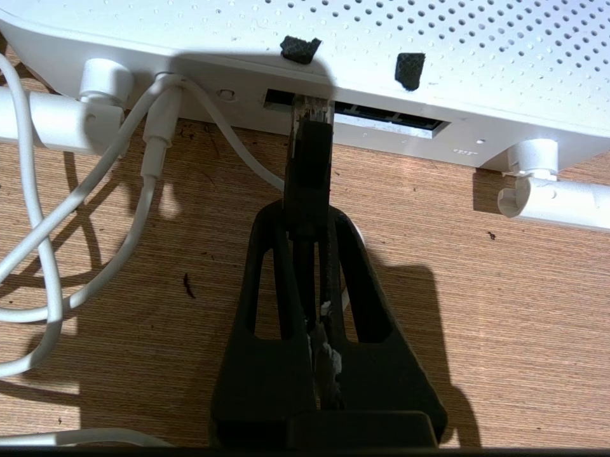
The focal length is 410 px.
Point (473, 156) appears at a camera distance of 15.0 cm.
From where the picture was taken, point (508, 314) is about 14.9 cm away.
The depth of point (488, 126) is 13.0 cm.
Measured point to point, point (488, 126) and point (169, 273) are 10.8 cm apart.
